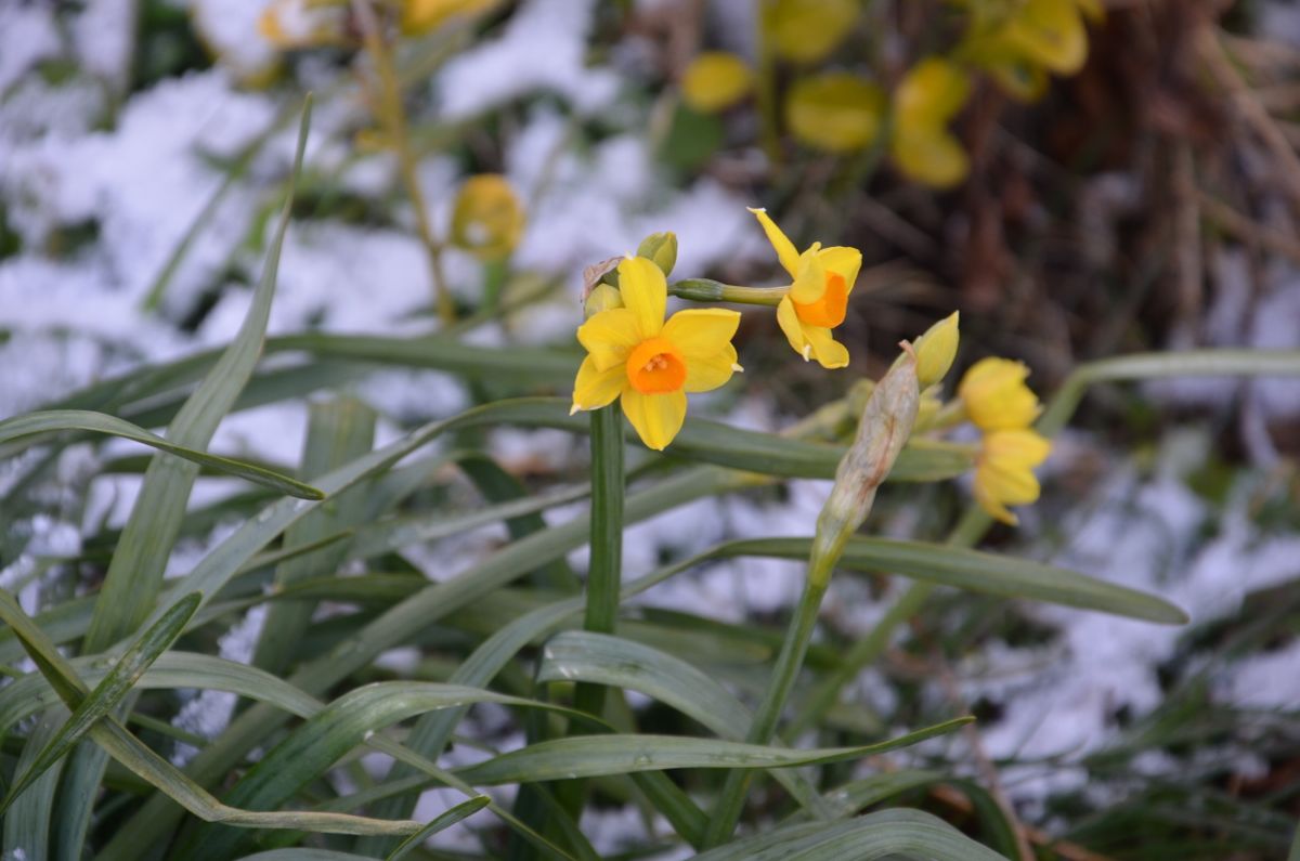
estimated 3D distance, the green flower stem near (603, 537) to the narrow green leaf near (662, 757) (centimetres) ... 5.5
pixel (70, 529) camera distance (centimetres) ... 50.0
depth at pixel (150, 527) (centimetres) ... 39.7
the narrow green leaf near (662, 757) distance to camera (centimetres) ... 36.6
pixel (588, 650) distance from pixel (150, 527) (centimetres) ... 11.6
